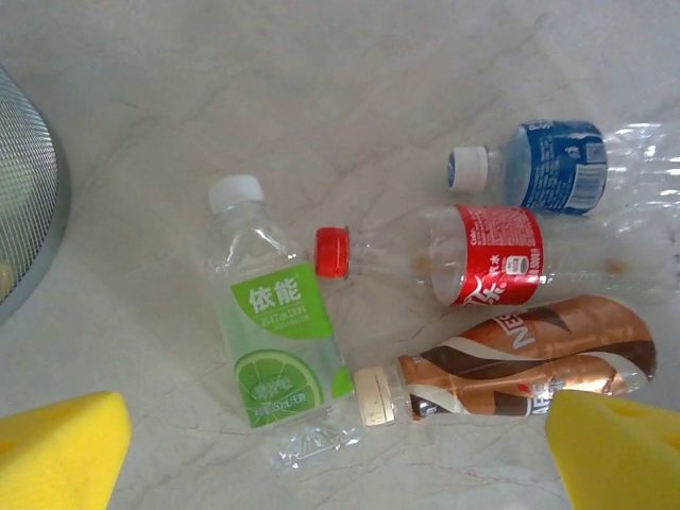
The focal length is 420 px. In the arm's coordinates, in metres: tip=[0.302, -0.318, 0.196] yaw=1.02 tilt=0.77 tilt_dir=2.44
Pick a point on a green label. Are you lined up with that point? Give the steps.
Green label: at (282, 302)
Going straight down, the gripper lands at: (302, 400)
Offset right in the image ≈ -0.011 m
Offset up in the image ≈ 0.048 m
Image right, in the arm's axes = (cos(yaw), sin(yaw)) = (cos(1.02), sin(1.02)) = (0.523, 0.852)
Image up, in the arm's axes = (-sin(yaw), cos(yaw)) = (-0.852, 0.523)
Move = offset right × image right + offset up × image up = -0.011 × (0.523, 0.852) + 0.048 × (-0.852, 0.523) = (-0.047, 0.016) m
Goal = tip + move = (0.302, -0.318) + (-0.047, 0.016) = (0.255, -0.302) m
Length of the move = √((-0.047)² + 0.016²) = 0.050 m
Lined up (within 0.02 m)? 0.050 ≥ 0.02, so no
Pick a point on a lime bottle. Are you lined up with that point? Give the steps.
Lime bottle: at (291, 374)
Going straight down, the gripper lands at: (302, 400)
Offset right in the image ≈ -0.005 m
Offset up in the image ≈ 0.012 m
Image right, in the arm's axes = (cos(yaw), sin(yaw)) = (cos(1.02), sin(1.02)) = (0.523, 0.852)
Image up, in the arm's axes = (-sin(yaw), cos(yaw)) = (-0.852, 0.523)
Move = offset right × image right + offset up × image up = -0.005 × (0.523, 0.852) + 0.012 × (-0.852, 0.523) = (-0.013, 0.002) m
Goal = tip + move = (0.302, -0.318) + (-0.013, 0.002) = (0.289, -0.316) m
Length of the move = √((-0.013)² + 0.002²) = 0.013 m
Lined up (within 0.02 m)? 0.013 < 0.02, so yes
